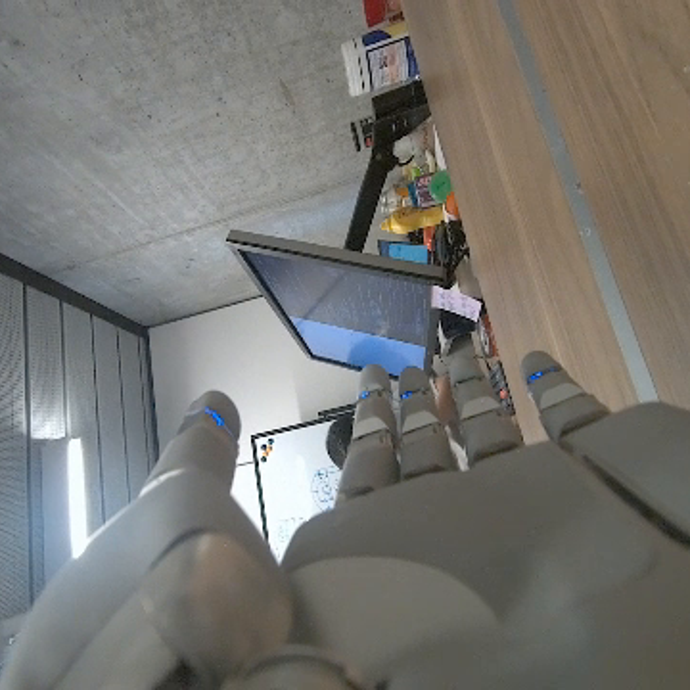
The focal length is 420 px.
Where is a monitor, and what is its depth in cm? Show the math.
Location: (347, 298)
Edge pixels: (261, 293), (436, 325)
Size in the image = √((436 − 261)² + (325 − 293)²) = 178 px
Real size ≈ 36.1 cm
Depth = focal length × real size / size in the image = 420 × 36.1 / 178 = 85.2 cm
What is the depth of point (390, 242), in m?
1.733
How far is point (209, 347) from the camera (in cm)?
255.1
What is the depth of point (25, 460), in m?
1.620
